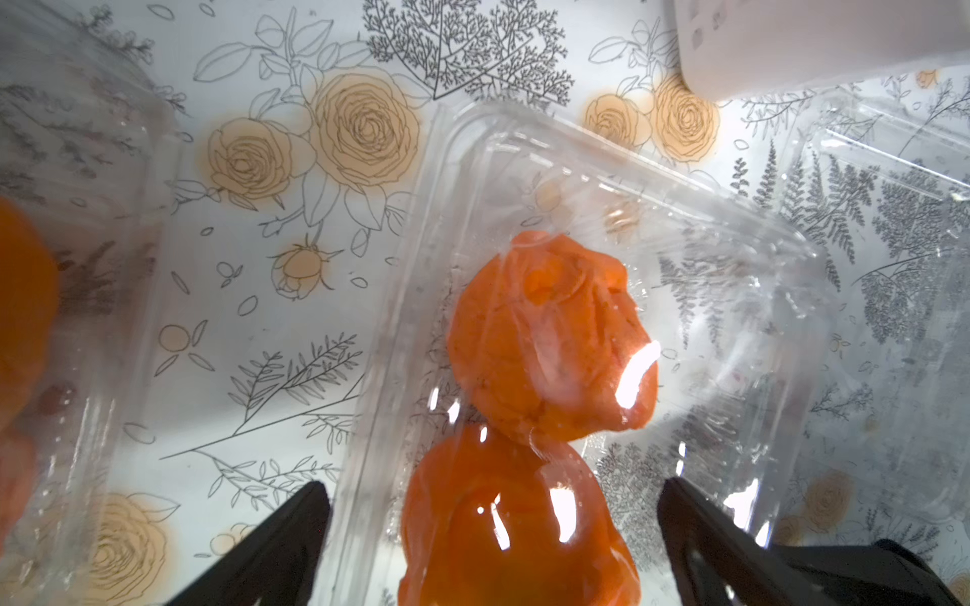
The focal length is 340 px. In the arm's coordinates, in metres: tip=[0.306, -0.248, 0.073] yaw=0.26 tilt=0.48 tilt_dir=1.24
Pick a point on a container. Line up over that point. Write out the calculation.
Container: pixel (89, 150)
Going straight down, the gripper lands at: (490, 493)
Error right in the picture ≈ -0.118 m
Error up in the picture ≈ 0.094 m
Picture right, in the arm's axes = (cos(yaw), sin(yaw)) = (cos(0.26), sin(0.26)) = (0.966, 0.257)
Picture up, in the arm's axes = (-sin(yaw), cos(yaw)) = (-0.257, 0.966)
Move = error right × picture right + error up × picture up = -0.118 × (0.966, 0.257) + 0.094 × (-0.257, 0.966) = (-0.138, 0.060) m
New position = tip + move = (0.306, -0.248) + (-0.138, 0.060) = (0.168, -0.188) m
Length of the move = √((-0.138)² + 0.060²) = 0.150 m
Lined up before moving (within 0.02 m)? 0.150 ≥ 0.02, so no
